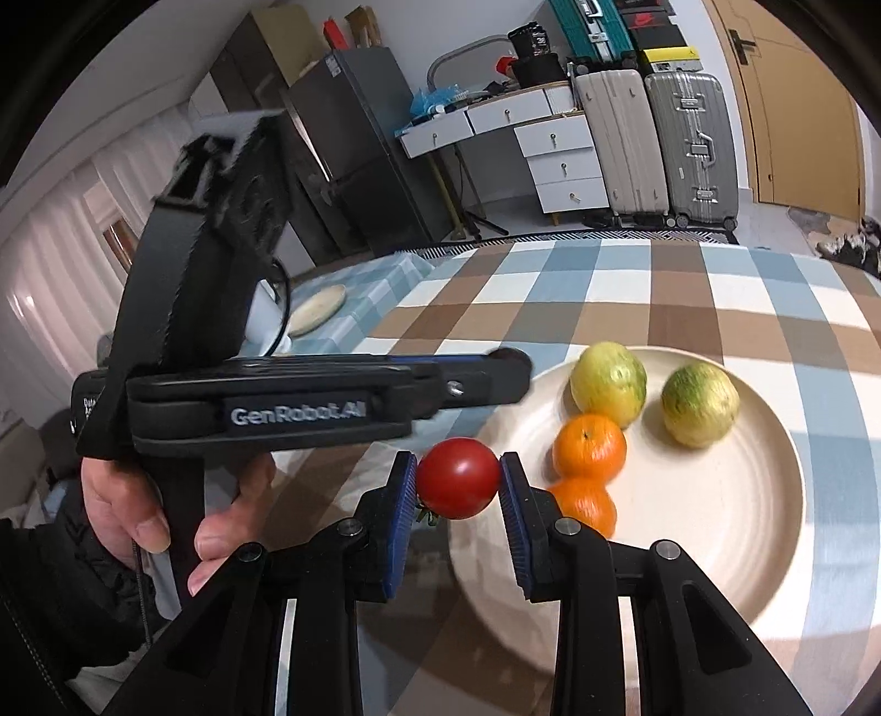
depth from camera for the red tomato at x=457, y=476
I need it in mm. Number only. 112
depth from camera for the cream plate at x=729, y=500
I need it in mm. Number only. 131
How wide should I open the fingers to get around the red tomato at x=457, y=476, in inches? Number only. 1.1
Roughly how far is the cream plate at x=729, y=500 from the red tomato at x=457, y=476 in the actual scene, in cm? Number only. 15.4
